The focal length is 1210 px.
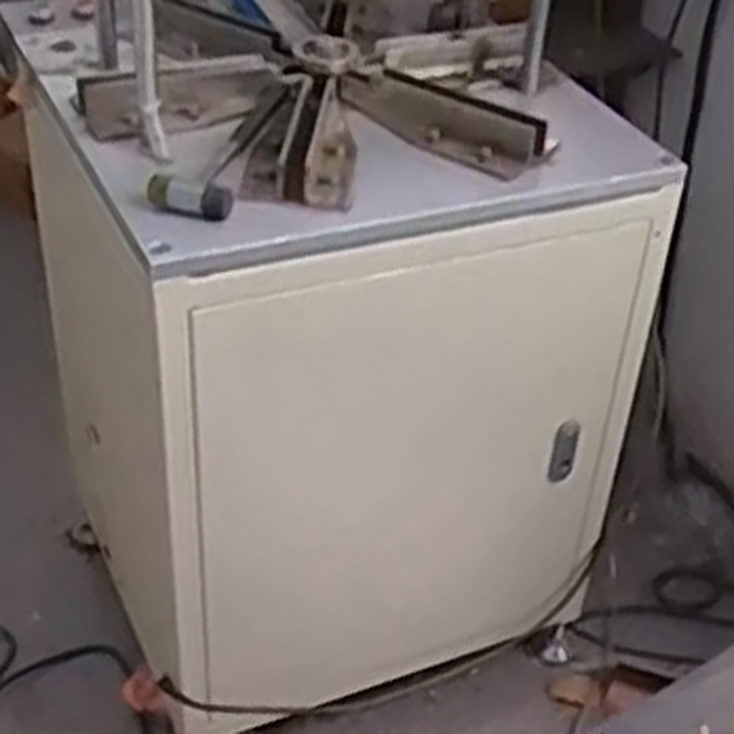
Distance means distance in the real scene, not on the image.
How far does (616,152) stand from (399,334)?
0.877ft

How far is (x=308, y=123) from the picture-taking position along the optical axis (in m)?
1.125

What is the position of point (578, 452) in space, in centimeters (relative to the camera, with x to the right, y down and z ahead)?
(23.7, 9.5, 134.4)

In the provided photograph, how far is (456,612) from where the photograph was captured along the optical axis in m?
1.418

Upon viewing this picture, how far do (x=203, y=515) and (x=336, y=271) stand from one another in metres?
0.298

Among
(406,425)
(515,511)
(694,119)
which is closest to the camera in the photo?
(406,425)

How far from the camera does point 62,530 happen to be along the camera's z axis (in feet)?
5.706

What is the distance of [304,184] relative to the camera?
1071 mm

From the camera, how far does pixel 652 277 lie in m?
1.244

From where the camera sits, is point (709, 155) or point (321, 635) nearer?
point (321, 635)

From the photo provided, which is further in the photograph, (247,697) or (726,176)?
(726,176)

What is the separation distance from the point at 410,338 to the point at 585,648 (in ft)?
2.223

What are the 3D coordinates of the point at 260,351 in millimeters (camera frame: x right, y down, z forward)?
(-96, -14, 1098)

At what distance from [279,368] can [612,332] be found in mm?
370

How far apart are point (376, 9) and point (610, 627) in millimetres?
874

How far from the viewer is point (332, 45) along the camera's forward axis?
1.242 meters

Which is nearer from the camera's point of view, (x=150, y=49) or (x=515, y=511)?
(x=150, y=49)

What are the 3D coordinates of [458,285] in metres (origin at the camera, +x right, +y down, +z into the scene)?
(0.087, -0.077, 1.148)

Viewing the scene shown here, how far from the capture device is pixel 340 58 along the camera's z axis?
123.5 cm

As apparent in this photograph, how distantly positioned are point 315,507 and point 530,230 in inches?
14.38

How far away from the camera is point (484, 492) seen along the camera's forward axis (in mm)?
1337

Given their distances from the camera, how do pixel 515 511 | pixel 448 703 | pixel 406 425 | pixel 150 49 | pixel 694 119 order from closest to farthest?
pixel 150 49, pixel 406 425, pixel 515 511, pixel 448 703, pixel 694 119

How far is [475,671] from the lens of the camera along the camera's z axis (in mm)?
1560
